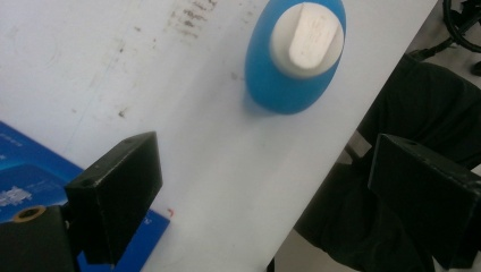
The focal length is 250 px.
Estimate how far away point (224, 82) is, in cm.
29.6
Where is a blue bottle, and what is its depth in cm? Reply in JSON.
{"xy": [294, 50], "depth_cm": 10.3}
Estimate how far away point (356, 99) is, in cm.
30.0
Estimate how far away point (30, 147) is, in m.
0.280
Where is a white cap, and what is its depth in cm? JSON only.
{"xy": [307, 33], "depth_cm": 10.4}
